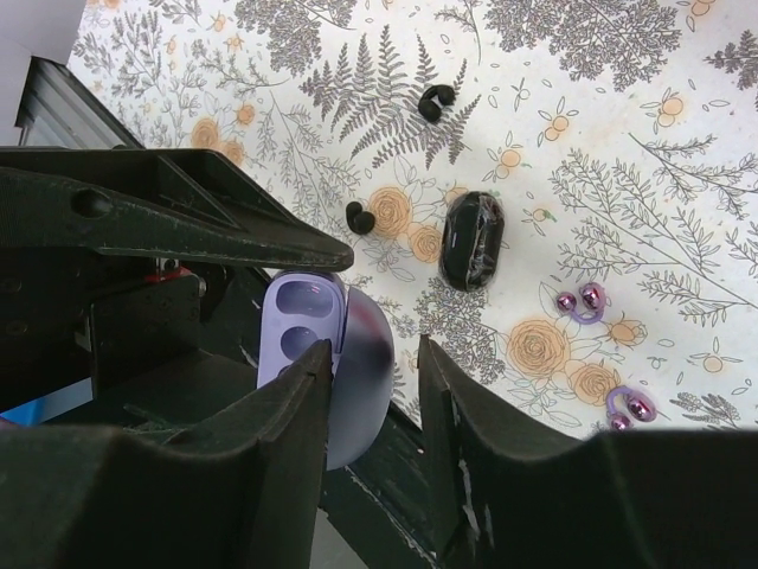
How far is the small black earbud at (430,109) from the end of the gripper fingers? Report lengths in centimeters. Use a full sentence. Right now, the small black earbud at (430,109) is 22.9 cm from the gripper tips.
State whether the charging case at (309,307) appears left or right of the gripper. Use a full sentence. The side of the gripper that the charging case at (309,307) is on is the left.
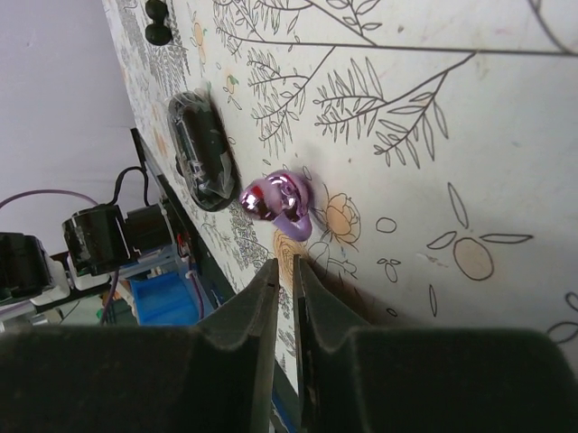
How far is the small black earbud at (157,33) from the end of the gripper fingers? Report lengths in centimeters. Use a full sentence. Right now, the small black earbud at (157,33) is 17.8 cm from the gripper tips.
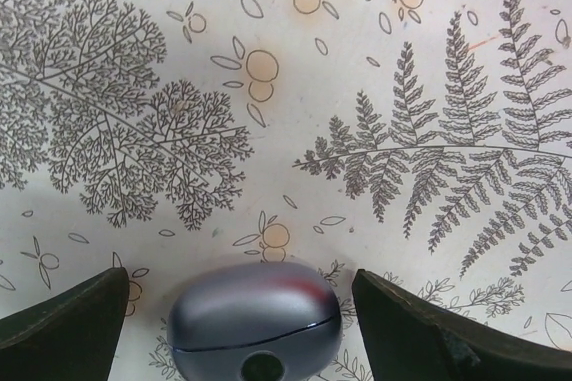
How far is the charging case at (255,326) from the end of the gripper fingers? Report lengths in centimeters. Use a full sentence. Right now, the charging case at (255,326) is 2.4 cm from the gripper tips.
